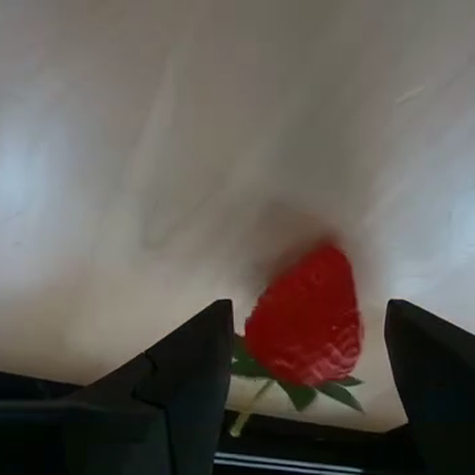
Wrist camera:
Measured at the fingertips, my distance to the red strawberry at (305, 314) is 0.5 centimeters.
